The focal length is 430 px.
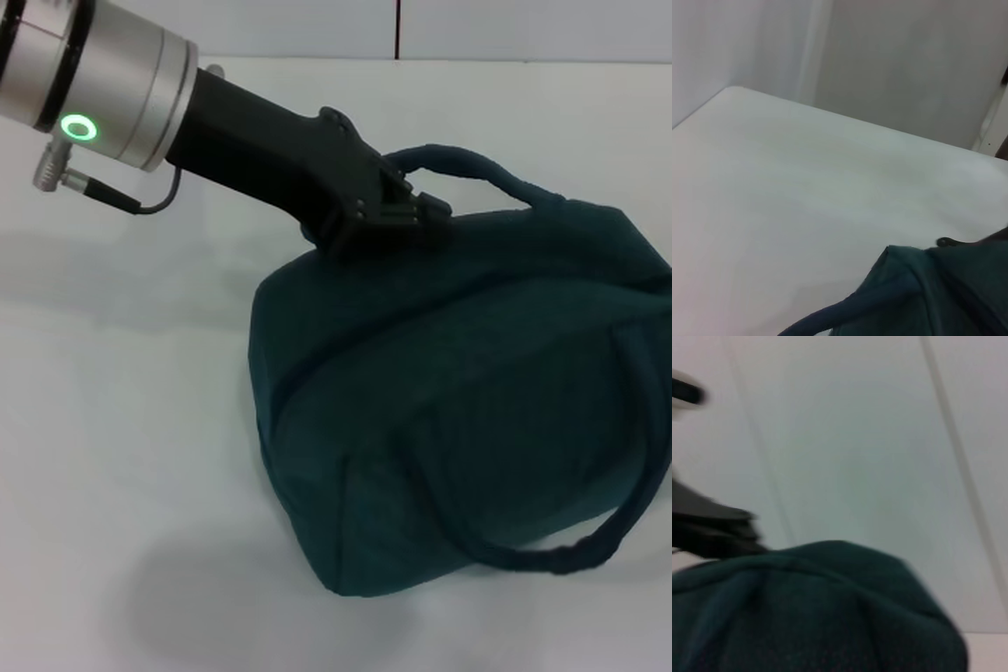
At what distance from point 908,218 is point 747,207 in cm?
21.3

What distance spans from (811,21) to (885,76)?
441 millimetres

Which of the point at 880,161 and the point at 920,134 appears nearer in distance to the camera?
the point at 880,161

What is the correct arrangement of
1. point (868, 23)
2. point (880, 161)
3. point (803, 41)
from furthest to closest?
point (868, 23) → point (803, 41) → point (880, 161)

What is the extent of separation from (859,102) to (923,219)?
45.04 inches

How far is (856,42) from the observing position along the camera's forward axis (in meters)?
1.546

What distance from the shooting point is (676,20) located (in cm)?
52.5

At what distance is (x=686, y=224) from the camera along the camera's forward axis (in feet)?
1.545

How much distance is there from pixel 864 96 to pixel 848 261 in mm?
1239

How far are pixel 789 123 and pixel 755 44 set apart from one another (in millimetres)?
220

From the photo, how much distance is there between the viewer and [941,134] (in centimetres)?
170.1

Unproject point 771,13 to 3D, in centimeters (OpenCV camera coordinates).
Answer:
(-13.8, -31.3, 87.1)

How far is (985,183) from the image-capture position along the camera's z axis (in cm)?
69.9

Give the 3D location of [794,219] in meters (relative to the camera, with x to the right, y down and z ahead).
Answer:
(-0.056, 0.063, 0.516)

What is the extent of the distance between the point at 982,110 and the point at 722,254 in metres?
1.392

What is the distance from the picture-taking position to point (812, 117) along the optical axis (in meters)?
0.746

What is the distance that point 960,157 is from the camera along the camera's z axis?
75.6cm

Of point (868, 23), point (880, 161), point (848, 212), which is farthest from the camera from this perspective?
point (868, 23)

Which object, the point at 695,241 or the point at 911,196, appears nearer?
the point at 695,241

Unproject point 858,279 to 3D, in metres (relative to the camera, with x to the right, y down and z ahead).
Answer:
(0.020, 0.121, 0.460)

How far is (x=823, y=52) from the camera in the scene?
1578 mm

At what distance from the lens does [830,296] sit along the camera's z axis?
431mm

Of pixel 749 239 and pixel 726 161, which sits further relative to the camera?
pixel 726 161
